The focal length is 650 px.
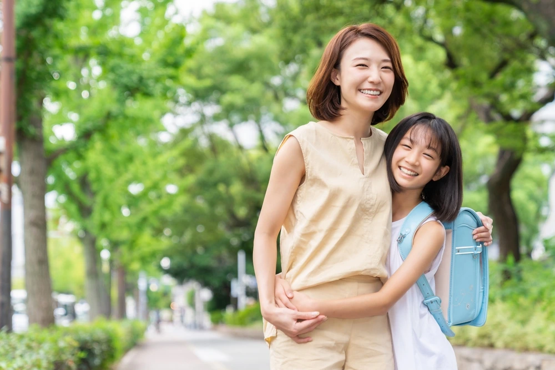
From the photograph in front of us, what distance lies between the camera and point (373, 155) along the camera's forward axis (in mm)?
2332

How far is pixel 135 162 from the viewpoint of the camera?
54.5ft

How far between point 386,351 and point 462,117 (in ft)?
57.1

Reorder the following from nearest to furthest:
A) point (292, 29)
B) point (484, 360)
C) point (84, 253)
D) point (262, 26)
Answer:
point (484, 360) < point (292, 29) < point (84, 253) < point (262, 26)

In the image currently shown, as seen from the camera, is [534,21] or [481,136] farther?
[481,136]

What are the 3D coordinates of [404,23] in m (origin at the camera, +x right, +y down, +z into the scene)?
(2.60, -3.29, 13.34)

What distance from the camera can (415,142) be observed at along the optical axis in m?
2.30

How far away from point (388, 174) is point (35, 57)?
7.66 m

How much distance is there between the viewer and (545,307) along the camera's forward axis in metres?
7.09

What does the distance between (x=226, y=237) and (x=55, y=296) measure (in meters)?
18.6

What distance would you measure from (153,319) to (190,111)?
46.4m

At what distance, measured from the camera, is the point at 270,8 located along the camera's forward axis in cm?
2233

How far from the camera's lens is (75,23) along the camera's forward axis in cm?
1050

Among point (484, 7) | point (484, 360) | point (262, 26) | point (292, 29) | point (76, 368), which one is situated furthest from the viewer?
point (262, 26)

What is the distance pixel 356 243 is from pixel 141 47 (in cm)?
989

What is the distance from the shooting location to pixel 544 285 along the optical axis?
800 centimetres

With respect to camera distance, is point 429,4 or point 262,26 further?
point 262,26

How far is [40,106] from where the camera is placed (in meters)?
10.2

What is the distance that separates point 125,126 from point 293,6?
16.6 feet

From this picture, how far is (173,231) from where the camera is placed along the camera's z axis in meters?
26.9

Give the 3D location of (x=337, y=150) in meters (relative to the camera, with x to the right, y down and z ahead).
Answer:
(0.21, -0.12, 2.25)

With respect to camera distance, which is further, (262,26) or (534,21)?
(262,26)

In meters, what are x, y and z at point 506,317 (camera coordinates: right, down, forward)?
(2.58, 1.49, 7.36)
